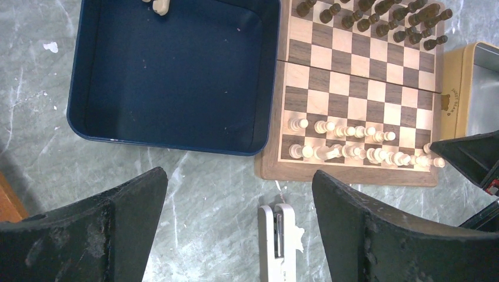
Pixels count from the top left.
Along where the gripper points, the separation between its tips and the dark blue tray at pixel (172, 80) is 157 millimeters.
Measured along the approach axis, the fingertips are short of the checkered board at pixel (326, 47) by 222 millimeters.
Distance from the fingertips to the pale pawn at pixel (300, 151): 156 millimeters.
